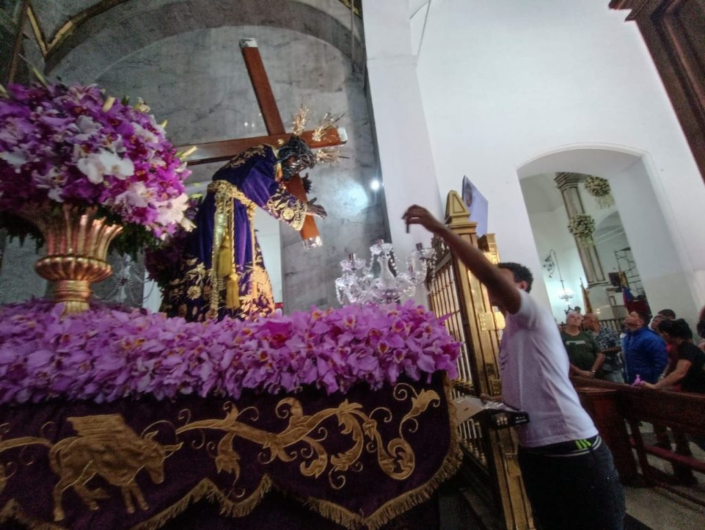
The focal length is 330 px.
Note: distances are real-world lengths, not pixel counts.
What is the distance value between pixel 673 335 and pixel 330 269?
3.13 metres

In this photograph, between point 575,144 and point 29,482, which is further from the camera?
point 575,144

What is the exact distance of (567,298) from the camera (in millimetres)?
12227

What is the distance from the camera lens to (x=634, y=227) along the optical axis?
4152 millimetres

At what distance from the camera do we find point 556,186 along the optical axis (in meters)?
12.4

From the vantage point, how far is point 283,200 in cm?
218

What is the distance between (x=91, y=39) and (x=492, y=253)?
5.54 meters

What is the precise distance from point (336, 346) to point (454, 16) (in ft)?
15.9

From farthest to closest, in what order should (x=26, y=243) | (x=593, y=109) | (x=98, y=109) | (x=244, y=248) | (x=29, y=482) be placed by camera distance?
(x=593, y=109)
(x=26, y=243)
(x=244, y=248)
(x=98, y=109)
(x=29, y=482)

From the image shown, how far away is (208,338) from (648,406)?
292cm

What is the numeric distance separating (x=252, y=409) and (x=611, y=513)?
1129 millimetres

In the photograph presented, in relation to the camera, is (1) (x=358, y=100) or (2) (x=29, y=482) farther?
(1) (x=358, y=100)

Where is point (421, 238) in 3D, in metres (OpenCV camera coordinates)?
(0.66, -0.25, 3.18)

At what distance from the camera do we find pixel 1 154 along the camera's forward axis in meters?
1.06

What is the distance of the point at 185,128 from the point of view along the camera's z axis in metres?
4.35

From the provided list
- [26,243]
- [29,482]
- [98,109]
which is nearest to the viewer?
[29,482]

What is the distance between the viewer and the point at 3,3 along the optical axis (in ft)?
10.8

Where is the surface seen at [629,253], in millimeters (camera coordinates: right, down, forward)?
(9605, -406, 11531)

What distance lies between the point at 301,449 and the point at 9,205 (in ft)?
4.12

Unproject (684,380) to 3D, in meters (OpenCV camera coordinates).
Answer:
(2.67, 0.93, 2.68)

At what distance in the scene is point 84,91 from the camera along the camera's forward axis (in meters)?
1.22

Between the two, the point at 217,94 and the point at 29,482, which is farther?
the point at 217,94

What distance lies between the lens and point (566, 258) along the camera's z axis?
12945 mm
